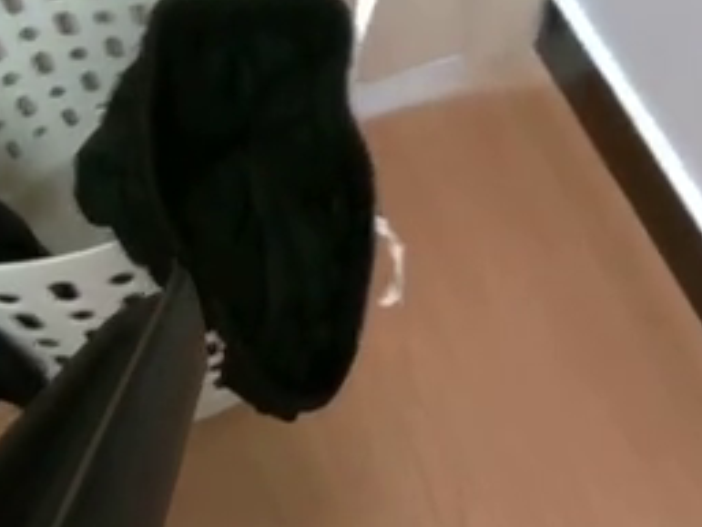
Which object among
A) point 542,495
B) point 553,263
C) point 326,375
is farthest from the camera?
point 553,263

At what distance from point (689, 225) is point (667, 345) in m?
0.12

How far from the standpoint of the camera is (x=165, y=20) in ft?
1.69

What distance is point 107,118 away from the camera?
53.5 centimetres

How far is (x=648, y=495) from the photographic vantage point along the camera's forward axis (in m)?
0.75

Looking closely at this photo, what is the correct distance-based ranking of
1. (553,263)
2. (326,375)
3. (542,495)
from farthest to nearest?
(553,263), (542,495), (326,375)

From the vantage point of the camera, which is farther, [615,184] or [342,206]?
[615,184]

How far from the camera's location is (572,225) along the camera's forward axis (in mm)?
914

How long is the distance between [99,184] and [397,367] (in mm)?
389

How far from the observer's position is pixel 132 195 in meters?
0.50

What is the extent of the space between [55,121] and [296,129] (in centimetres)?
45.4

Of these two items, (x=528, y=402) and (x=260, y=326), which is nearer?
(x=260, y=326)

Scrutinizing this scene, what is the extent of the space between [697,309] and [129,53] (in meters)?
0.59

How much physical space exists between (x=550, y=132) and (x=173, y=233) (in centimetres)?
59.2

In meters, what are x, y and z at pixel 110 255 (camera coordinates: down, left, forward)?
(-0.003, 0.134, 0.533)

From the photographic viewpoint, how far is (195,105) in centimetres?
52.1

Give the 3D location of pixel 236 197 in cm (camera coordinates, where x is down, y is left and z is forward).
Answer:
(-3.5, 6.1, 51.5)

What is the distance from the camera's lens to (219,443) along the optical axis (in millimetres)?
807

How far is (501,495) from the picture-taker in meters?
0.76

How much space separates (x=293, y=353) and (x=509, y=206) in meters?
0.50

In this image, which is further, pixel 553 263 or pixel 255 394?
pixel 553 263

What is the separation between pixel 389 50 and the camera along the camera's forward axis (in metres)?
0.97

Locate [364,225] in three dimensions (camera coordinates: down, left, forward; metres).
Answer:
(-0.020, -0.010, 0.501)
